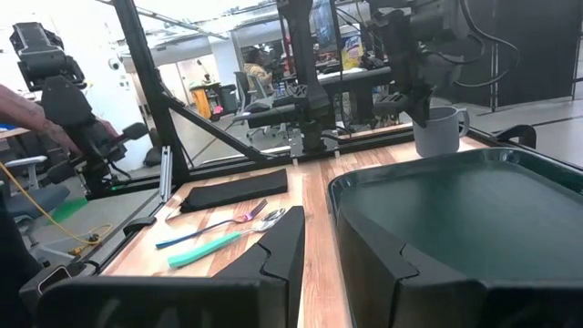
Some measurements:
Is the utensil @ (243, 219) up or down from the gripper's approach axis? Down.
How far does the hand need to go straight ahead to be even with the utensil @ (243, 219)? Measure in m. Approximately 0.368 meters.
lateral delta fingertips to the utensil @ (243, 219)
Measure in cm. 9.8 centimeters left.
